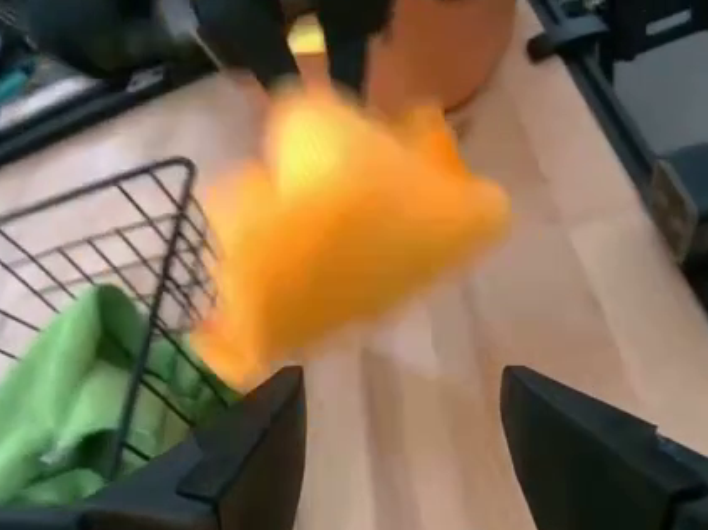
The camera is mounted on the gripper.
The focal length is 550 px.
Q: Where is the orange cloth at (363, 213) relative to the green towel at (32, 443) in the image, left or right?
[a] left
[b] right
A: b
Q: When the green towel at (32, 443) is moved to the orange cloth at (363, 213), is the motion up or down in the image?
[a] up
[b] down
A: a
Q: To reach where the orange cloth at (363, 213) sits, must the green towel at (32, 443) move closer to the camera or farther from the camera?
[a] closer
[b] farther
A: a
